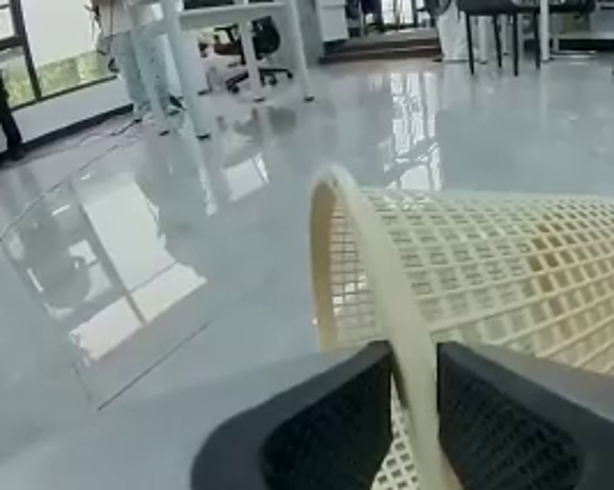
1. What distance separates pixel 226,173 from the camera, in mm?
The depth of pixel 226,173 is 1099 millimeters.
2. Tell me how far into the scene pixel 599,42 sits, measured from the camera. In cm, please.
The distance from the camera to pixel 599,42 is 209.4 centimeters.
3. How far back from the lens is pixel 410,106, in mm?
In this image, the depth of pixel 410,106 is roughly 1386 millimeters.
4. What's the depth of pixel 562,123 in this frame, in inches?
In camera coordinates, pixel 562,123 has a depth of 33.5 inches.
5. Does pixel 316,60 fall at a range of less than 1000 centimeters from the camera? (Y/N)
Y.
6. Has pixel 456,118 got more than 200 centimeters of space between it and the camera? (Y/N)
N.
